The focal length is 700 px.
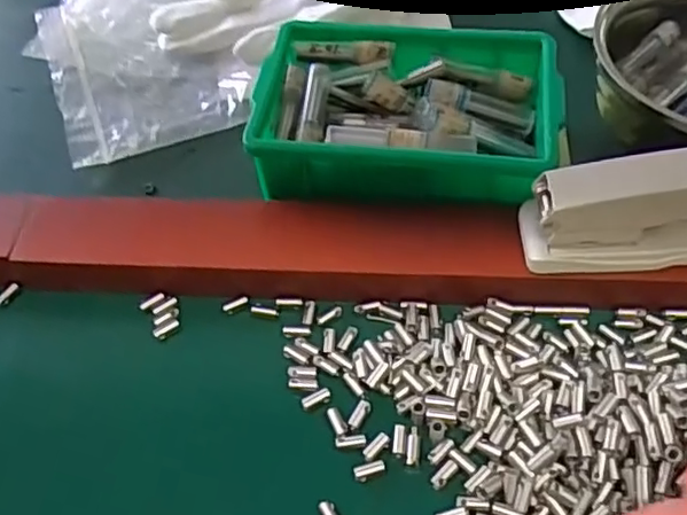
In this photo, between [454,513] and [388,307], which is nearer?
[454,513]

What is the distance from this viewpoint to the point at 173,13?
433 millimetres

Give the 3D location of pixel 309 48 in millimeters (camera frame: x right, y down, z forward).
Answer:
(-18, -110, 371)

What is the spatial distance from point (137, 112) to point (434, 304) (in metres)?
0.210

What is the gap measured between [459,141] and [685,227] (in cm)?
10.6

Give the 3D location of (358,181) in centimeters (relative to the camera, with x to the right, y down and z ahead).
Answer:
(0.7, -3.6, 33.9)

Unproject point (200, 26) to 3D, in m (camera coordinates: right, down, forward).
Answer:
(-0.088, -0.142, 0.434)

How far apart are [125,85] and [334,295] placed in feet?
0.645

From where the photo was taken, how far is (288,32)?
0.374 m

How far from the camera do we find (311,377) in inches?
12.08

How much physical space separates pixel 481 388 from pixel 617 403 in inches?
2.09

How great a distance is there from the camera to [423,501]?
0.897 feet

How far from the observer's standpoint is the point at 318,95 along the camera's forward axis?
0.351 meters

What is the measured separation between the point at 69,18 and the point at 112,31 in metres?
0.031

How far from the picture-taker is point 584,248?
0.304 metres

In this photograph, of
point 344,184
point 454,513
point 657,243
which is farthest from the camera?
point 344,184

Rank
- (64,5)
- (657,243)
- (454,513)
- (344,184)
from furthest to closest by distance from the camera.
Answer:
(64,5) > (344,184) > (657,243) > (454,513)

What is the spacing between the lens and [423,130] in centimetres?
33.2

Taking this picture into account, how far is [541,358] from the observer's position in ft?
0.980

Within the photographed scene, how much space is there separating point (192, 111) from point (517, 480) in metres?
0.270

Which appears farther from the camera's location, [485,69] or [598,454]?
[485,69]

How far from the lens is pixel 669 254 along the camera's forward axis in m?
0.306

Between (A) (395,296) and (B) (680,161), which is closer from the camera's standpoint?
(B) (680,161)
